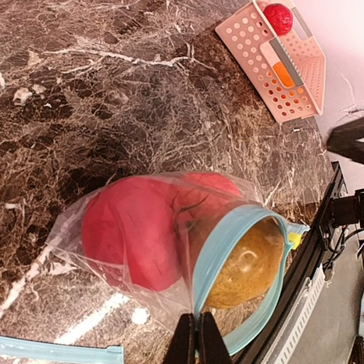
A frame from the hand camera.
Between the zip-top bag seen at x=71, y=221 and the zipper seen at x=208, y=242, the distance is twelve centimetres.
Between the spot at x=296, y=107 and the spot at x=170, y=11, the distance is twenty-four centimetres.
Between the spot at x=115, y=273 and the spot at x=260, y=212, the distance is nine centimetres.
